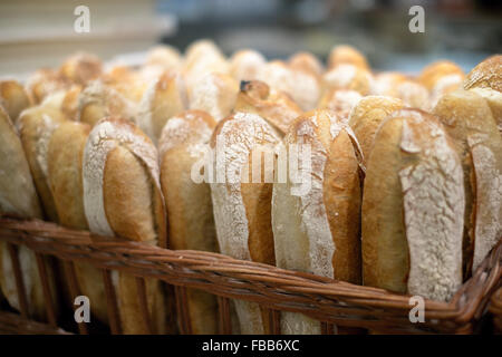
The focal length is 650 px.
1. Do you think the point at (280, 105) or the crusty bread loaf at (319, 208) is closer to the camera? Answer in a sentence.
Of the crusty bread loaf at (319, 208) and the point at (280, 105), the one nearer the lens is the crusty bread loaf at (319, 208).
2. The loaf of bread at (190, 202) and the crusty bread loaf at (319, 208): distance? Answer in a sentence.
A straight line from the loaf of bread at (190, 202) to the crusty bread loaf at (319, 208) would be 14 centimetres long.
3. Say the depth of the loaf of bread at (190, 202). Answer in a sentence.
From the lens, the loaf of bread at (190, 202) is about 63 centimetres away.
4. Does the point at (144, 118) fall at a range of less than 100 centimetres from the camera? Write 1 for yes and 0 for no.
1
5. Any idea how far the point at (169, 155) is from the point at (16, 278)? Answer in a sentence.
The distance from the point at (169, 155) to the point at (16, 278) is 22 centimetres.
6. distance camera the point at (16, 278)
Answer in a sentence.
The point at (16, 278) has a depth from the camera of 70 centimetres.
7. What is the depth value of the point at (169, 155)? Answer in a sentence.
The distance from the camera to the point at (169, 155) is 64 centimetres.
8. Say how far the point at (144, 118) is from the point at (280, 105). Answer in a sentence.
The point at (144, 118) and the point at (280, 105) sit about 16 centimetres from each other.
